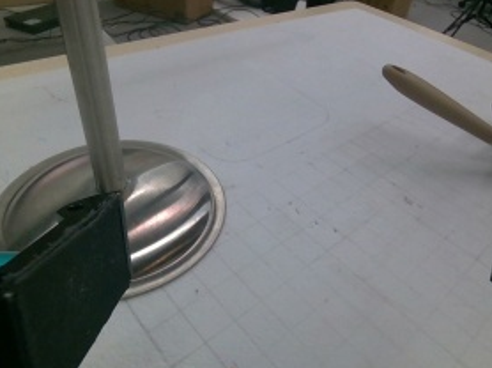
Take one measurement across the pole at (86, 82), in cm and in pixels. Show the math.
True size ≈ 1.7 cm
Edges: (74, 85), (108, 78)
Size in the image = √((108 - 74)² + (85 - 78)²) = 35 px
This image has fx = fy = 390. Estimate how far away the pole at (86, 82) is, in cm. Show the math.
Distance from the camera = focal length · true size / size in the image = 390 · 1.7 / 35 = 18.9 cm
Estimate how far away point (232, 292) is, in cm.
22.4
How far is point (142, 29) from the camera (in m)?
2.037
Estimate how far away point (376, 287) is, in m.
0.238
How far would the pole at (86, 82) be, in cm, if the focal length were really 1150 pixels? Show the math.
Distance from the camera = focal length · true size / size in the image = 1150 · 1.7 / 35 = 55.9 cm
